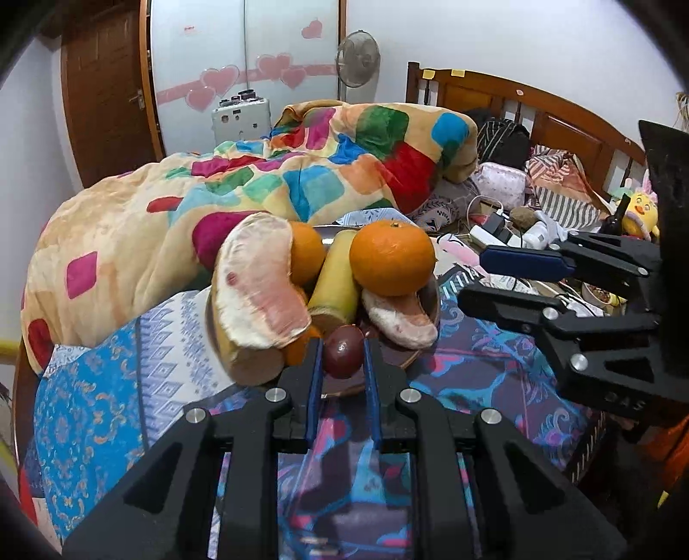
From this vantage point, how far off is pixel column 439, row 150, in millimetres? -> It's about 515 mm away.
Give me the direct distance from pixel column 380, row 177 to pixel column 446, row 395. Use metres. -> 0.481 m or so.
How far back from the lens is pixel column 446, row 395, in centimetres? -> Estimated at 16.1 cm.
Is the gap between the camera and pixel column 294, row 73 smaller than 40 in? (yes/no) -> No
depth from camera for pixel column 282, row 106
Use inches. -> 65.4 in or so.
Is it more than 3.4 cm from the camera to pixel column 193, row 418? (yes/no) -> Yes
